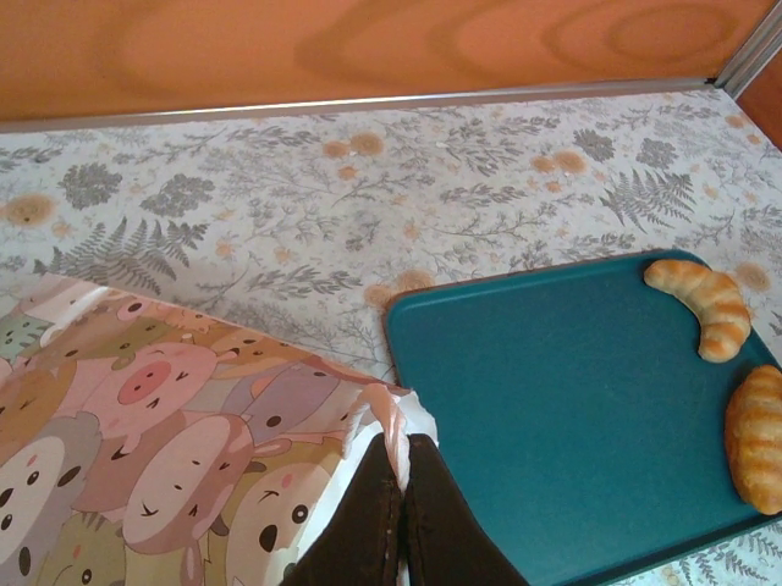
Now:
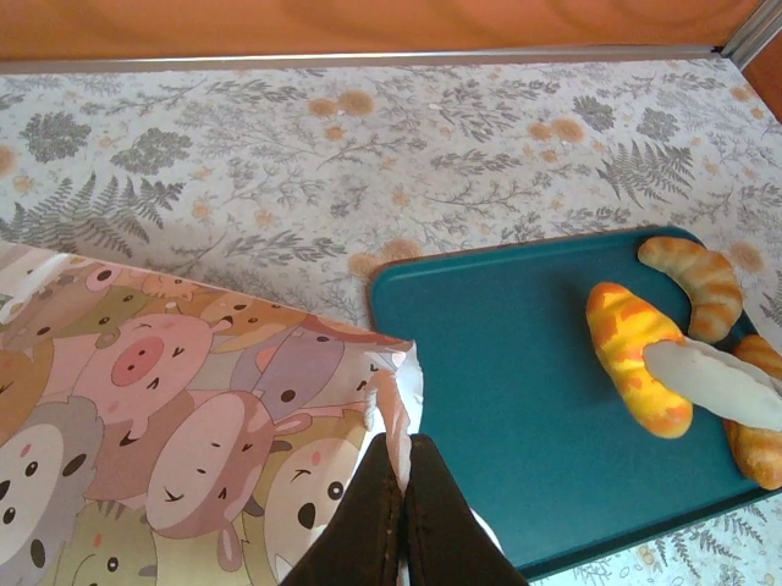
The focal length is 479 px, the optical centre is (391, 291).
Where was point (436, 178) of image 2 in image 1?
[445, 212]
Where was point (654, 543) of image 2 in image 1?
[678, 564]
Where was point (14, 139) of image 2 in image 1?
[53, 189]
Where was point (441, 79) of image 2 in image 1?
[447, 119]
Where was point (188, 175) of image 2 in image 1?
[212, 216]
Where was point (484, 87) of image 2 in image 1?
[487, 125]
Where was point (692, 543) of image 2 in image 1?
[717, 564]
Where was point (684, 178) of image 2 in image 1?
[686, 203]
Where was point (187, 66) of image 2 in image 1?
[209, 116]
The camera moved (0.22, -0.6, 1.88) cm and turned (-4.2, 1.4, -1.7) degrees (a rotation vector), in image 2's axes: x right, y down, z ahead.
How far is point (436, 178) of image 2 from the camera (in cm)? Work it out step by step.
Same point in image 1: (445, 212)
Lens distortion: small
Without the rotation = (445, 212) rotated by (4.2, -1.4, 1.7) degrees = (437, 177)
Parallax in x = 437 - 436 = 1 px, too small to triangulate
Depth ≈ 50.9 cm
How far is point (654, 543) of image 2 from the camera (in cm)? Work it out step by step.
Same point in image 1: (678, 564)
Lens distortion: small
Without the rotation = (678, 564) rotated by (4.2, -1.4, 1.7) degrees = (645, 524)
Parallax in y = 524 - 543 = -19 px
Pixels from centre = 524 - 291 = 233 px
Depth = (focal length * move down - pixels from centre * move ahead) / parallax = (479 * (-0.6) - 233 * 1.88) / (-19) = (-287.4 - 438.04) / (-19) = -725.44 / (-19) = 38.2 cm
